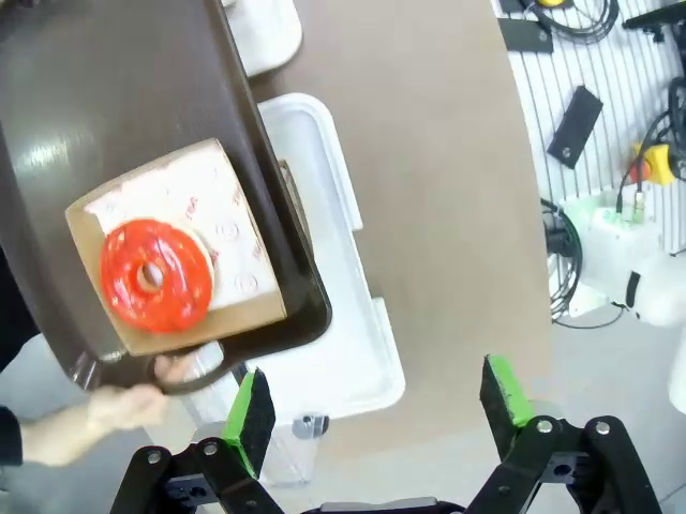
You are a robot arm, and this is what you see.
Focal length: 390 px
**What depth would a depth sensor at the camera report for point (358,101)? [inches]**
17.5 inches.

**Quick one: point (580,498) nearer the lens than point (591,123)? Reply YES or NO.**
YES.

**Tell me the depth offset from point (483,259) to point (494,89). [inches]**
-2.9 inches.

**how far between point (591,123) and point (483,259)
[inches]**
13.7 inches.

